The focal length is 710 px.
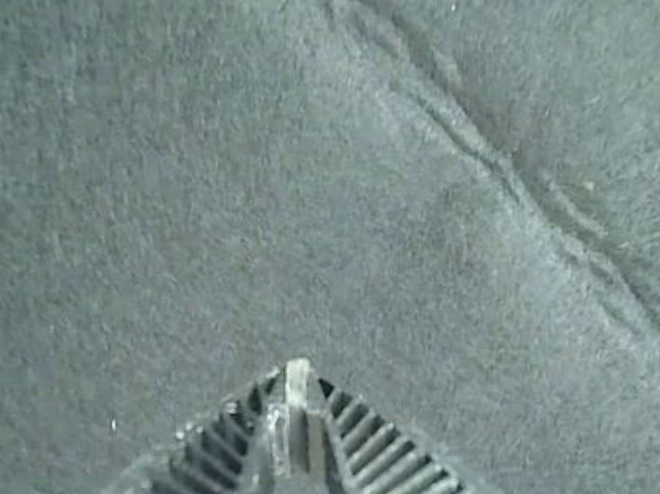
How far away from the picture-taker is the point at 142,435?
184 mm

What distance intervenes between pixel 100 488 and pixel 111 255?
0.060m

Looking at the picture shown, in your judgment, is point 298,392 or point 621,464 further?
point 621,464

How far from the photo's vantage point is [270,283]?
0.610 feet

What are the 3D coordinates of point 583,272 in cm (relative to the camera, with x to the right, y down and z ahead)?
(6.9, 0.7, 19.1)

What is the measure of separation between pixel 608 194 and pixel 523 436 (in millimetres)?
70

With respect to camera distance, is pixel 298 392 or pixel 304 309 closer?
pixel 298 392

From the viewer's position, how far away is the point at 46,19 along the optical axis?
18.1 cm

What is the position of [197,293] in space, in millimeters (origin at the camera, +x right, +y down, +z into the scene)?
(-34, 12, 185)

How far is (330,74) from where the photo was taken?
0.186 m

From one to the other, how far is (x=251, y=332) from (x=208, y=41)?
7.4cm

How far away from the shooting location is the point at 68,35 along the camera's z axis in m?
0.182

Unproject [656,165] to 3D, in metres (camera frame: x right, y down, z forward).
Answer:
(0.088, -0.022, 0.191)

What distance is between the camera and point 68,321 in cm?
18.3

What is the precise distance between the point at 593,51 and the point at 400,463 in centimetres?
13.5

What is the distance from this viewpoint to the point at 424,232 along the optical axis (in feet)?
0.617

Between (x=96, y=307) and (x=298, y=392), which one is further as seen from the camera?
(x=96, y=307)

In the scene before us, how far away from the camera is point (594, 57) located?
0.618 ft

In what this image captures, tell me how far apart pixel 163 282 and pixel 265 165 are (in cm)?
3.9

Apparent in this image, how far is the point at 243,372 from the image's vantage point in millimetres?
186

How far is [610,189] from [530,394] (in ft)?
0.195
